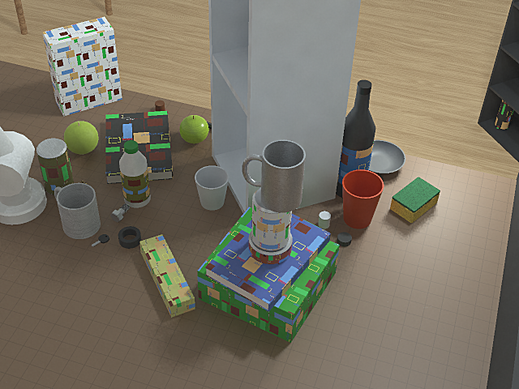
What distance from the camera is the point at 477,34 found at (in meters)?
3.46

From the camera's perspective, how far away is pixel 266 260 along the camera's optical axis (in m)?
1.50

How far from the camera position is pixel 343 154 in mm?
1730

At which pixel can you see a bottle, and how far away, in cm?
[135, 176], 170.8 cm

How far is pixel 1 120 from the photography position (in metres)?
1.98

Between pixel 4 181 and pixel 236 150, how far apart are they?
1.795 ft

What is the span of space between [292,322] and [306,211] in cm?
36.7

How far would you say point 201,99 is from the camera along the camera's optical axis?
3088 mm

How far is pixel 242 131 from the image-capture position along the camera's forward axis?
1.87 metres

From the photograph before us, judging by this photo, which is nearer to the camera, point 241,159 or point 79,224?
point 79,224

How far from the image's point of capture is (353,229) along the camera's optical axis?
68.67 inches

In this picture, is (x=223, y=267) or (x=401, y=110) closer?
(x=223, y=267)

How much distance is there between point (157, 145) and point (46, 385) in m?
0.66

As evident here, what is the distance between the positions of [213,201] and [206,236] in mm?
83

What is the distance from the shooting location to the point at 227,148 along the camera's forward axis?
1.89 metres

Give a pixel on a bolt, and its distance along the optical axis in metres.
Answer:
(119, 213), 1.729 metres

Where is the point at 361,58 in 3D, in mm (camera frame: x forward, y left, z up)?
(3310, -429, 572)

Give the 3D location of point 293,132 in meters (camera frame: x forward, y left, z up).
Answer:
(1.615, -0.071, 0.127)
